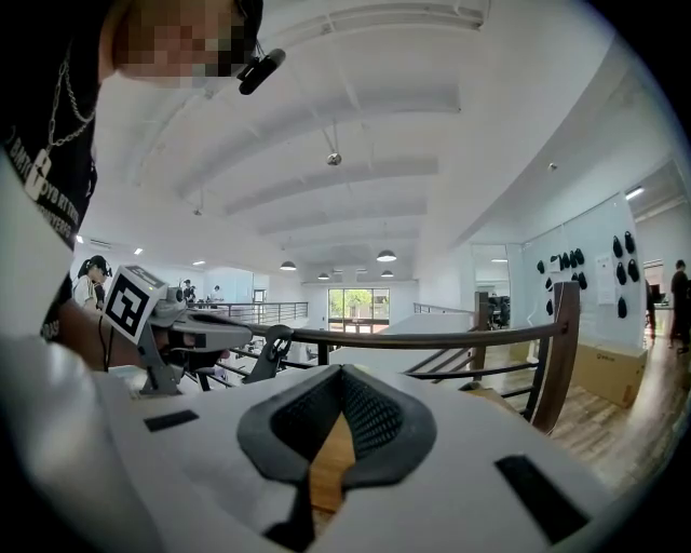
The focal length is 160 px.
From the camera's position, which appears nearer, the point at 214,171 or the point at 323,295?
the point at 214,171

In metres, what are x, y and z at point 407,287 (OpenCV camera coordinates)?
(2.505, 0.247, 6.386)

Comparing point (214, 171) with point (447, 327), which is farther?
point (214, 171)

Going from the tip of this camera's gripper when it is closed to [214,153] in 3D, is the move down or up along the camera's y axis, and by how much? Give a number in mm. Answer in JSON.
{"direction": "up", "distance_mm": 2306}

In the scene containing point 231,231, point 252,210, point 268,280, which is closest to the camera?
point 252,210

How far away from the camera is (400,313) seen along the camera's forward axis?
633.8 cm

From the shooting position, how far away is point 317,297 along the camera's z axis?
21.402 feet

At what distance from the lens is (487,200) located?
4.405 feet

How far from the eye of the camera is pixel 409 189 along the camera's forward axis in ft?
11.19

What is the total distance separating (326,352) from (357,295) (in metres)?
5.70

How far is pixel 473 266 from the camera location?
2782 millimetres

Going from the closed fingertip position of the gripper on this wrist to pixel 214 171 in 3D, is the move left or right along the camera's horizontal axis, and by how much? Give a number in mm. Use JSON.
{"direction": "left", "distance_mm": 2563}

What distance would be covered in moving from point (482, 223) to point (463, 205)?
1.292 ft

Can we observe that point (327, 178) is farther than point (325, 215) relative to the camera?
No

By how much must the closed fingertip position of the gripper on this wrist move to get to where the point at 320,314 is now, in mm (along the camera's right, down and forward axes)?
(-1028, 1283, 6367)

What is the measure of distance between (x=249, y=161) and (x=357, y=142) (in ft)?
6.62

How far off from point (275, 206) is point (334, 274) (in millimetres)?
3380

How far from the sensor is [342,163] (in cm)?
275.8

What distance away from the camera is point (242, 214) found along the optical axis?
164.60 inches

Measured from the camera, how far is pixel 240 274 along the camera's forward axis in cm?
530.6

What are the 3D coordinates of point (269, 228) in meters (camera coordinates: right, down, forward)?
(-2.530, -1.769, 4.989)

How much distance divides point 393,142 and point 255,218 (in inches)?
171.07

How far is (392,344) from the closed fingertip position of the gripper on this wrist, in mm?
781

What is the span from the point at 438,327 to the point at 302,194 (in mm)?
3930

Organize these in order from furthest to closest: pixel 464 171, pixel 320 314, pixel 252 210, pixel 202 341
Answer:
pixel 320 314, pixel 252 210, pixel 464 171, pixel 202 341

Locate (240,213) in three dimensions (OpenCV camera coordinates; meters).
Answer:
(-3.073, -1.997, 4.079)

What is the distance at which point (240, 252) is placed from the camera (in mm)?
4982
